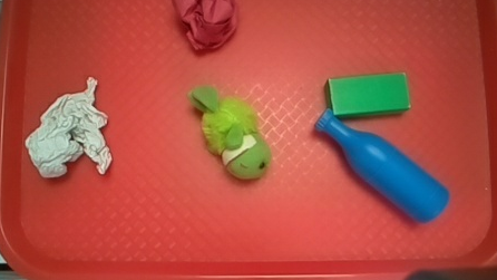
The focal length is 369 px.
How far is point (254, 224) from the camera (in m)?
0.28
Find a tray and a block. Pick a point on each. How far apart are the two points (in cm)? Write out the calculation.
Tray: at (257, 246), depth: about 28.2 cm
Block: at (369, 95), depth: about 27.2 cm
Difference in the image plane: about 14.1 cm
Depth difference = 28.2 - 27.2 = 1.0 cm
Total distance = sqrt(difference in the image plane^2 + depth difference^2) = sqrt(14.1^2 + 1.0^2) = 14.1 cm
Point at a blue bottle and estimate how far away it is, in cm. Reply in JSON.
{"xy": [382, 165], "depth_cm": 25.9}
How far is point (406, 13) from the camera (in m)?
0.29
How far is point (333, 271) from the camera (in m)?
0.27
